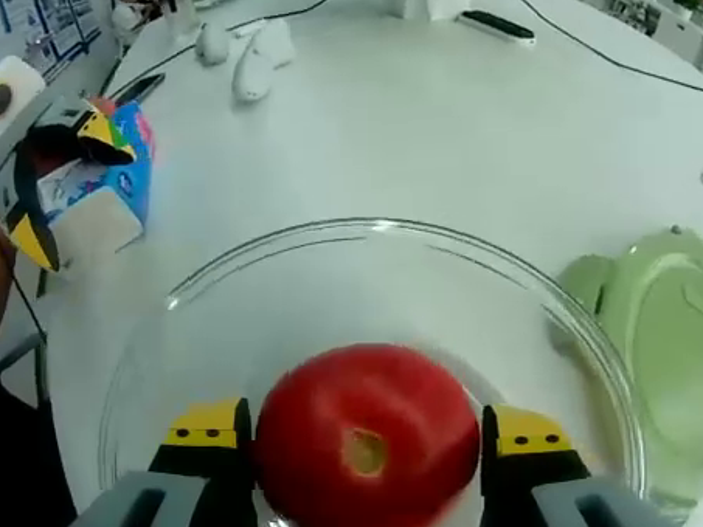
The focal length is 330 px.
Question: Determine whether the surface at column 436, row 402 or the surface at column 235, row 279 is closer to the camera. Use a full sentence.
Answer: Comparing the surface at column 436, row 402 and the surface at column 235, row 279, the smaller distance from the camera belongs to the surface at column 436, row 402.

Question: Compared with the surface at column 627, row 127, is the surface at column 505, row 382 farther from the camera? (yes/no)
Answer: No

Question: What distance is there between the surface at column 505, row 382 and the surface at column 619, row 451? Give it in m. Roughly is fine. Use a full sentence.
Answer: The surface at column 619, row 451 lies at a distance from the surface at column 505, row 382 of about 0.08 m.

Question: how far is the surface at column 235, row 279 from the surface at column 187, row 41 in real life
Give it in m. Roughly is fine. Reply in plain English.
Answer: Straight-line distance, the surface at column 187, row 41 to the surface at column 235, row 279: 0.62 m.

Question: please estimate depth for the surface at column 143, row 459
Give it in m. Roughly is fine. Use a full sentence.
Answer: Looking through the camera, the surface at column 143, row 459 is about 0.13 m away.

